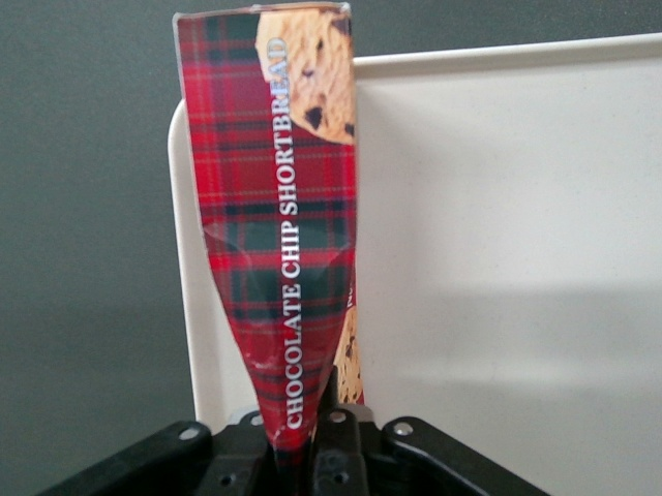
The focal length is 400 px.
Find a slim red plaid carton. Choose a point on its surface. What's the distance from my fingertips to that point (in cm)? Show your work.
Where the fingertips would meet: pixel (304, 381), depth ≈ 16.3 cm
Slim red plaid carton: pixel (267, 74), depth ≈ 7.6 cm
Forward = object depth - fingertip depth = 7.6 - 16.3 = -8.7 cm
Right of the fingertips ≈ -0.1 cm
Down from the fingertips ≈ -8.6 cm
Straight-line distance = √(forward² + right² + down²) = √((-8.7)² + (-0.1)² + (-8.6)²) = 12.2 cm
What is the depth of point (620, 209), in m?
0.17
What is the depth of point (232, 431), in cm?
11.0
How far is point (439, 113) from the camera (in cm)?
17.4
